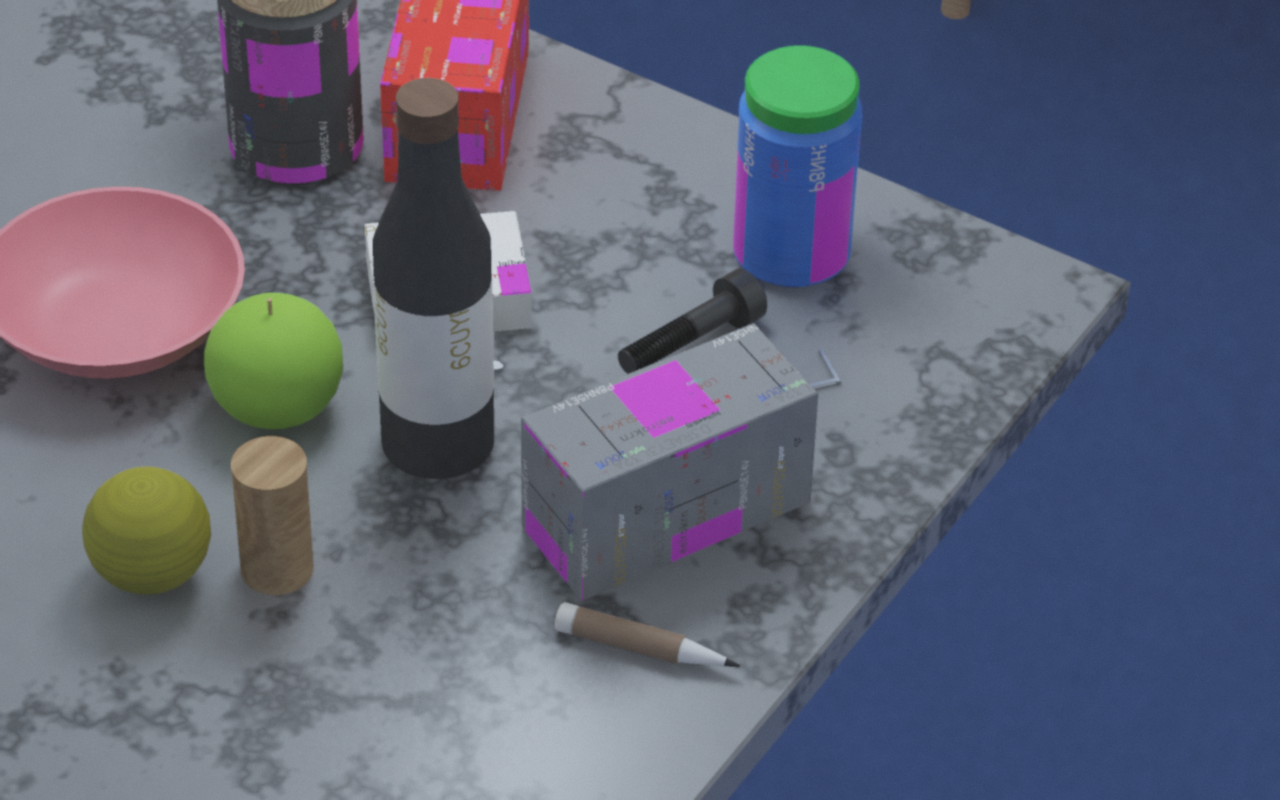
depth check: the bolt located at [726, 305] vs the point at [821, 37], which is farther the point at [821, 37]
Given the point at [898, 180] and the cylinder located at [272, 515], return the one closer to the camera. the cylinder located at [272, 515]
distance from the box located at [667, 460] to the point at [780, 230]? around 0.22 meters
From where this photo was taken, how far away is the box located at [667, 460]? around 1.73 meters
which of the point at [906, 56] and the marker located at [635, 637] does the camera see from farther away the point at [906, 56]
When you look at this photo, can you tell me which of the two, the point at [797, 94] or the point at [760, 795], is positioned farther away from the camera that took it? the point at [760, 795]
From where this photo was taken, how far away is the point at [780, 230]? around 1.90 meters
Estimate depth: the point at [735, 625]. around 1.75 meters
